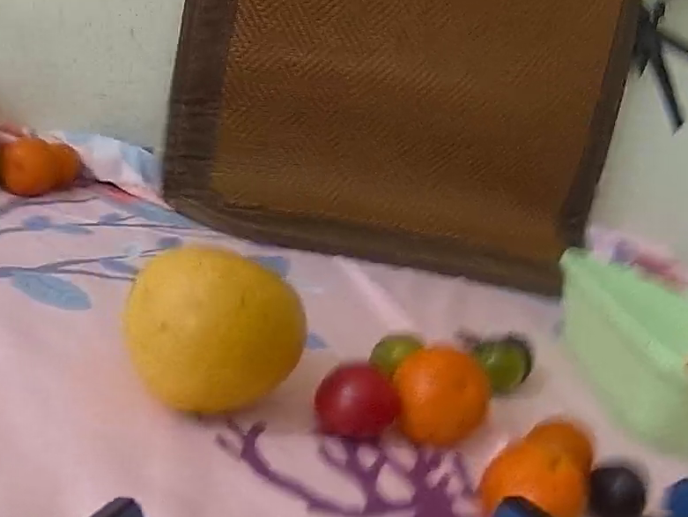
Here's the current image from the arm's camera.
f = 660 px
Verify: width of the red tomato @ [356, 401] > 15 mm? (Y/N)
Y
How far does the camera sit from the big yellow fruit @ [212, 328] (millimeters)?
206 mm
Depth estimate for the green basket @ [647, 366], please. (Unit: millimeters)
309 mm
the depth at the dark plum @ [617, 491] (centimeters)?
24.4 cm
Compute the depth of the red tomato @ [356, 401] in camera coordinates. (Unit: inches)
9.5 in
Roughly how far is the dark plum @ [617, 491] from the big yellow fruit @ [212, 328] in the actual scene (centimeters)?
17.1 cm
